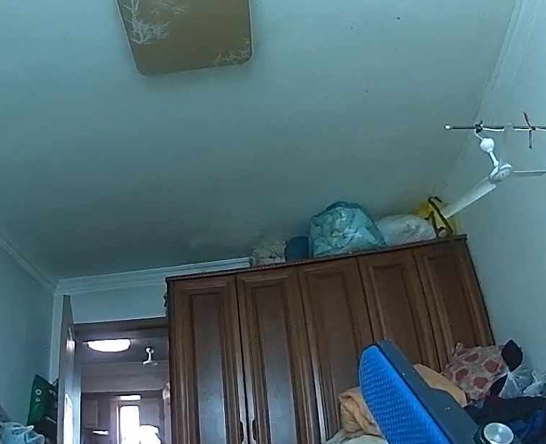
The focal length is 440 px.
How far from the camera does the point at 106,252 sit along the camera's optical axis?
9.272ft

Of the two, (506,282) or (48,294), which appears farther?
(48,294)

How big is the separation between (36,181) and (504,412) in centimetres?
253.7

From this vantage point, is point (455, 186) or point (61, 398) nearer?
point (61, 398)

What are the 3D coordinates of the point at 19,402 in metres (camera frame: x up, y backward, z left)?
(-1.153, -2.249, 1.513)

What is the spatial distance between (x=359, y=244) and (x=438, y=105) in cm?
92.8

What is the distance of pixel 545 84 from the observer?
161.6 cm

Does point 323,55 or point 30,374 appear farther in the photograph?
point 30,374

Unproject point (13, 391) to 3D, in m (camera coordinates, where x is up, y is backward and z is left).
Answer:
(-1.066, -2.213, 1.525)

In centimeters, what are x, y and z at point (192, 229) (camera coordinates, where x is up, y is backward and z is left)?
(-4.5, -272.1, 50.0)

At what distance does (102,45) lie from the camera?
4.754ft

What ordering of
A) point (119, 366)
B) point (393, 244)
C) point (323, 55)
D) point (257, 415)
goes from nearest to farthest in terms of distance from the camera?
point (323, 55) < point (257, 415) < point (393, 244) < point (119, 366)

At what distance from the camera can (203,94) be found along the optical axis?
1782 mm

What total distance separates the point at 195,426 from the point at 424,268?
1576 mm

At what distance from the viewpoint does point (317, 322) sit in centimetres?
241.3

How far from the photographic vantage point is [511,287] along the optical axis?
212.6 centimetres

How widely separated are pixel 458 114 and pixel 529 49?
588mm

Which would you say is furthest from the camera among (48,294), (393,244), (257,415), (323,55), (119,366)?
(119,366)

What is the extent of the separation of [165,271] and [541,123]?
261.6cm

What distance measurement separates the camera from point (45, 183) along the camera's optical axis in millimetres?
2064

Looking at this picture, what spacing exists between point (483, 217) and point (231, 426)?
1.805 m

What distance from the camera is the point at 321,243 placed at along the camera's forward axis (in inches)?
106.37

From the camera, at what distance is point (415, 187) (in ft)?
8.928
